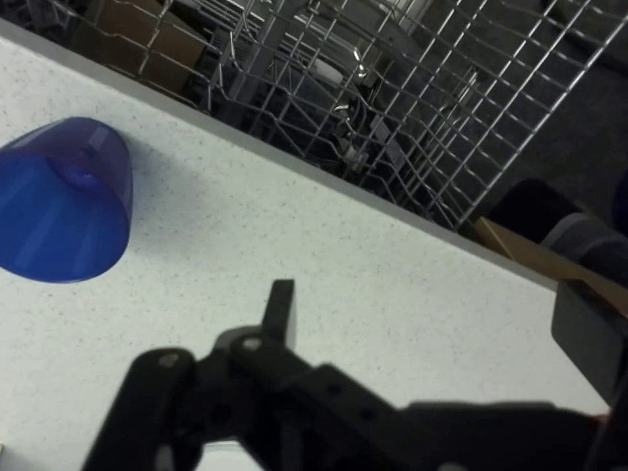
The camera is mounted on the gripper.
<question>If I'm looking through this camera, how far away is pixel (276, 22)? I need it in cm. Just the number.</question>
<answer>50.9</answer>
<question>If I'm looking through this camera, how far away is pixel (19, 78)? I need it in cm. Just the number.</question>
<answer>27.6</answer>
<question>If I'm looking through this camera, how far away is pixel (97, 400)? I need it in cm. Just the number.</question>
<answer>43.0</answer>
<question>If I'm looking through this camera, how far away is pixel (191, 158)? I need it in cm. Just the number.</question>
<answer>31.5</answer>
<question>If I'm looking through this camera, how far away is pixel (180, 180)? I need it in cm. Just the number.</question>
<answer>32.2</answer>
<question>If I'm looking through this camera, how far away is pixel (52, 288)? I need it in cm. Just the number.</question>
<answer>35.9</answer>
